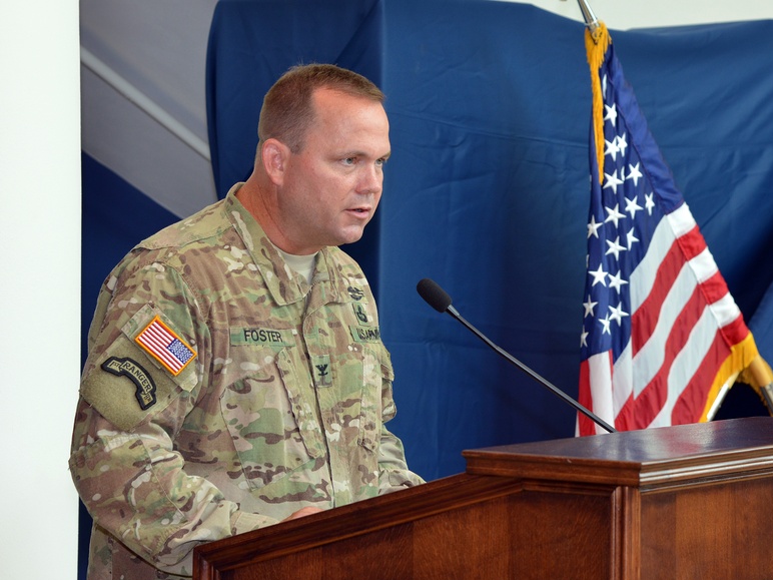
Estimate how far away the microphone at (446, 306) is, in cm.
619.8
